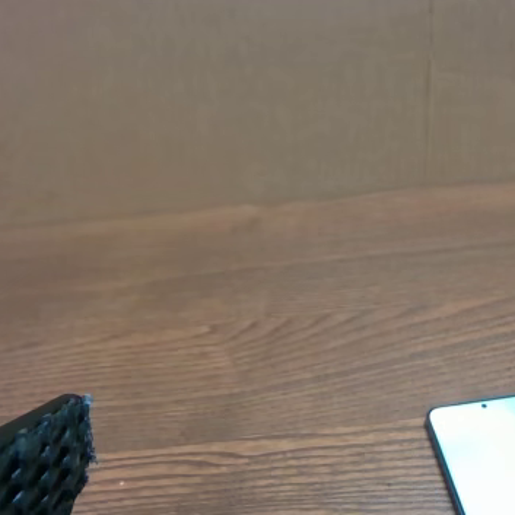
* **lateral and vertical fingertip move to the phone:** right 106 mm, down 148 mm
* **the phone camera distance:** 270 mm
